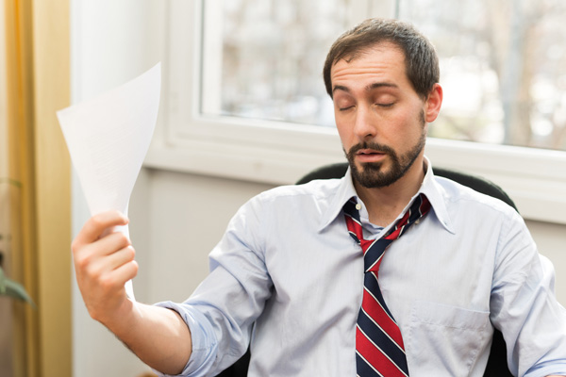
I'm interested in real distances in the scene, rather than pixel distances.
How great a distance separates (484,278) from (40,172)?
1.32 m

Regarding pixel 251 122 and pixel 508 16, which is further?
pixel 251 122

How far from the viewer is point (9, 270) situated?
2027 millimetres

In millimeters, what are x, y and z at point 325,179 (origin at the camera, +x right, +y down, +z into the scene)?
(92, -19, 1417)

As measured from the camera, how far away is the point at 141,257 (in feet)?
7.63

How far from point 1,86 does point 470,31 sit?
4.47ft

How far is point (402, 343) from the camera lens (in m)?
1.17

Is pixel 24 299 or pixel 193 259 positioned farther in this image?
pixel 193 259

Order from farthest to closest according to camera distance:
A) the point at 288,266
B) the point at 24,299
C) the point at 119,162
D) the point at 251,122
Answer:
the point at 251,122 → the point at 24,299 → the point at 288,266 → the point at 119,162

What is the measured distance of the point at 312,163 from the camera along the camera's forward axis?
6.59 feet

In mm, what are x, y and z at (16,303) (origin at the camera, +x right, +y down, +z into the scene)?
(-819, 352, 2025)

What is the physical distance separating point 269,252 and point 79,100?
3.39 ft

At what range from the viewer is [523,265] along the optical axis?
1.17 metres

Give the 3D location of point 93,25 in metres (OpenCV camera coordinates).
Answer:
(-0.58, -0.50, 2.04)

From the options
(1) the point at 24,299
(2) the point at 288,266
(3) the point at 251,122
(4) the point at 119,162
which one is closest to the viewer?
(4) the point at 119,162

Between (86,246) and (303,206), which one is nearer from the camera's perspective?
(86,246)

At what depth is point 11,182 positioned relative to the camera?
192 centimetres

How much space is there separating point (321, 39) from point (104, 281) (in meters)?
1.45

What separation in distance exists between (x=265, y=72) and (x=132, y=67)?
0.44 metres

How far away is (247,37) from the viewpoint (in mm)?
2246

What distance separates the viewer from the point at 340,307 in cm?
121

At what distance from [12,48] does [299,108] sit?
889mm

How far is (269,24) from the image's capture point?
7.22ft
